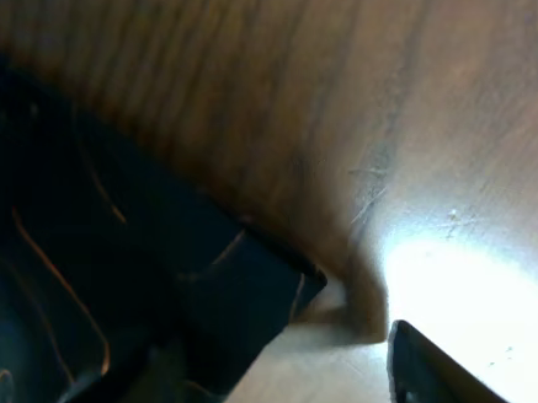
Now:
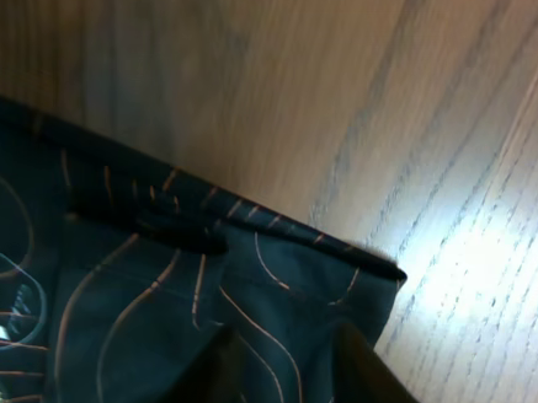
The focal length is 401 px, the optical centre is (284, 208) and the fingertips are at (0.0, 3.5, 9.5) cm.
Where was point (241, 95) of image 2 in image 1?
[518, 132]
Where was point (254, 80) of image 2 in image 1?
out of view
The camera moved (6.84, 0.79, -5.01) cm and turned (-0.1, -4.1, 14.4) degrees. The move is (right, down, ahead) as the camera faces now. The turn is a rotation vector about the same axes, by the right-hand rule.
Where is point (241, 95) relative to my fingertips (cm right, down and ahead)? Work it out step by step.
Match in image 1: (518, 132)
Lens distortion: small
Corrected for the turn = (518, 132) rotated by (0.1, 4.1, -14.4) degrees = (530, 66)
Shift in x = 530 − 241 = 289 px
Pixels from centre = 530 − 284 = 246 px
Depth = (focal length × move right − pixels from centre × move ahead) / shift = (401 × 6.84 − 246 × (-5.01)) / 289 = (2742.84 − (-1232.46)) / 289 = 3975.3 / 289 = 13.8 cm
Right of the camera = (x − centre x) × depth / focal length = (241 − 284) × 13.8 / 401 = -1.5 cm
Down from the camera = (y − centre y) × depth / focal length = (95 − 208) × 13.8 / 401 = -3.9 cm
From the fingertips = (right, down, depth) − fingertips = (-1.5, -3.9, 13.8) − (0.0, 3.5, 9.5) = (-1.5, -7.4, 4.3) cm
Between the fingers? no
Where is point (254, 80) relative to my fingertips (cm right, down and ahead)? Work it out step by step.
Match in image 1: out of view, so can't triangulate
Depth by eye ≈ 13.6 cm
Right of the camera = (x − centre x) × depth / focal length = (254 − 284) × 13.6 / 401 = -1.0 cm
Down from the camera = (y − centre y) × depth / focal length = (80 − 208) × 13.6 / 401 = -4.3 cm
From the fingertips = (right, down, depth) − fingertips = (-1.0, -4.3, 13.6) − (0.0, 3.5, 9.5) = (-1.0, -7.8, 4.1) cm
Between the fingers? no
